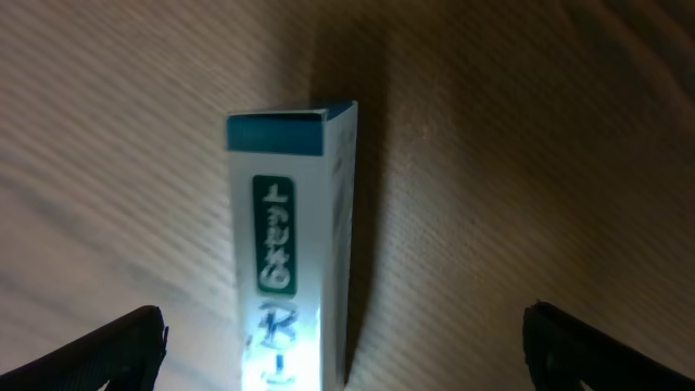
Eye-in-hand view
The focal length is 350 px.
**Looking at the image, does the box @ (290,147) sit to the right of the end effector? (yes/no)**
no

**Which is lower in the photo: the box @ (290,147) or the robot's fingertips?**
the robot's fingertips

